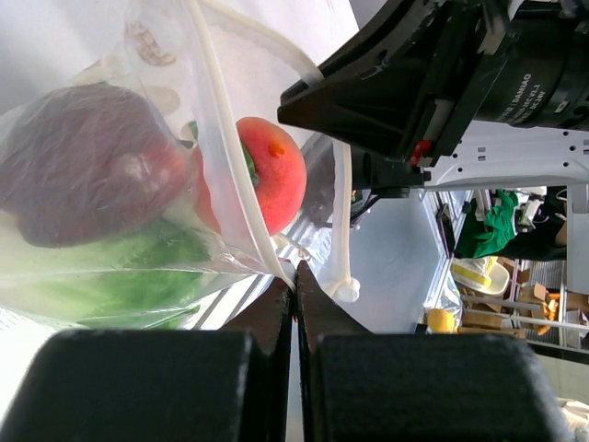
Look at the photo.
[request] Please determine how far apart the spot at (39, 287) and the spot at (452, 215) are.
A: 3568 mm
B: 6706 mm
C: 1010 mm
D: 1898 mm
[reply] C
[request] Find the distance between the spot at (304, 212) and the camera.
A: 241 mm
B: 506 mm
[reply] B
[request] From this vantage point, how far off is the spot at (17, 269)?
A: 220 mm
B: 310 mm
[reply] A
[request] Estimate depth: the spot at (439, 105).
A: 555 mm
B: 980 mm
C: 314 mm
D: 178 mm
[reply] D
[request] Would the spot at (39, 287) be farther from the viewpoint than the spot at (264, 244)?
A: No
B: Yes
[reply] B
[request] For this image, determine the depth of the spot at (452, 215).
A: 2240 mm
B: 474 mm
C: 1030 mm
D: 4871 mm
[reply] C
